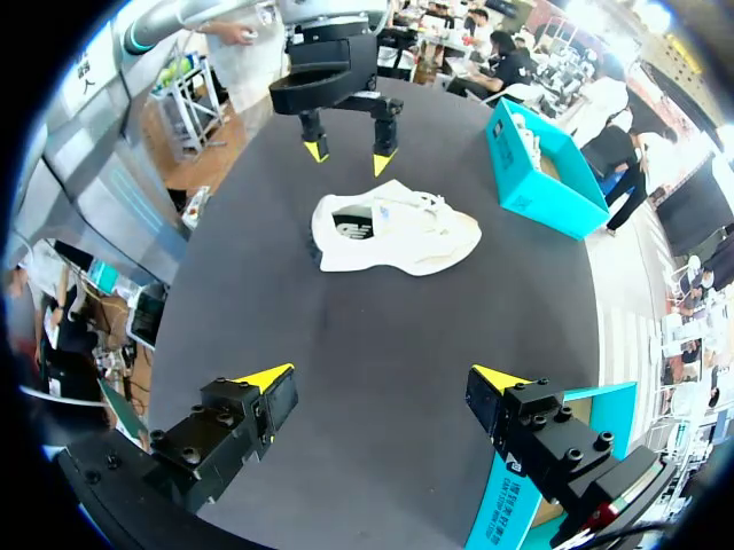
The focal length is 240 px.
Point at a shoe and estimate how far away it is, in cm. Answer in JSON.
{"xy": [396, 235], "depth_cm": 31.7}
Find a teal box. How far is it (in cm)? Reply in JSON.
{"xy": [545, 160], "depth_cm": 62.0}
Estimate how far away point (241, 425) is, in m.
0.06
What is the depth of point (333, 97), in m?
0.15
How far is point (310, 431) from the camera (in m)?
0.30
